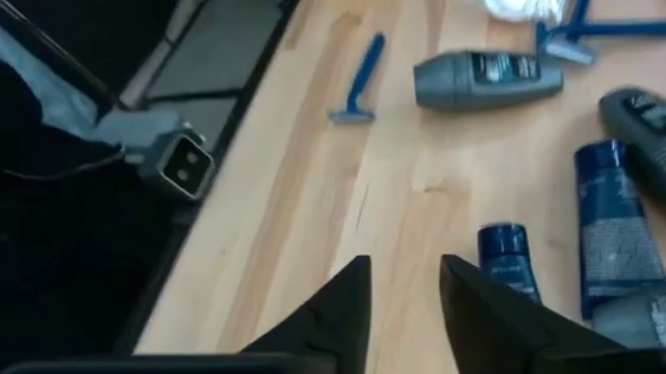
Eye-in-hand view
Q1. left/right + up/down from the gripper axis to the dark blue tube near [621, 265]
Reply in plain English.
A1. Shift 12.3 cm right and 4.6 cm down.

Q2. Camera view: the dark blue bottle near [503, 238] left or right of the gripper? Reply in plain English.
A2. Confirmed: right.

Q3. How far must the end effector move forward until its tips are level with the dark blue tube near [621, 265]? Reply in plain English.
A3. 8.9 cm more.

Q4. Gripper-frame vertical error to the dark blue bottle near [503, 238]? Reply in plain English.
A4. It's 3.8 cm down.

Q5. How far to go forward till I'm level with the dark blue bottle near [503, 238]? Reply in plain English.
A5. The dark blue bottle near [503, 238]: 10.8 cm.

